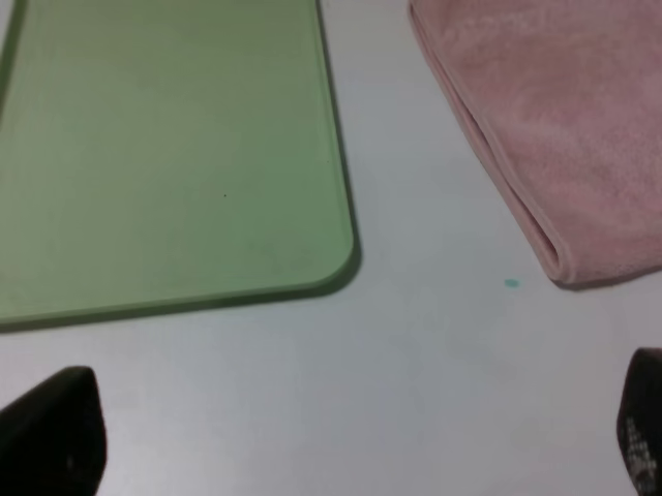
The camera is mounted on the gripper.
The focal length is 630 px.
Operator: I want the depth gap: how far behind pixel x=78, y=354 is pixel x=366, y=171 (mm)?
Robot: around 74 mm
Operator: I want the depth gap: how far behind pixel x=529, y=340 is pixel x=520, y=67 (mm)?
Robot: around 105 mm
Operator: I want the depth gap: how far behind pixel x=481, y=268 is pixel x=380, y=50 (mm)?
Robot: around 123 mm
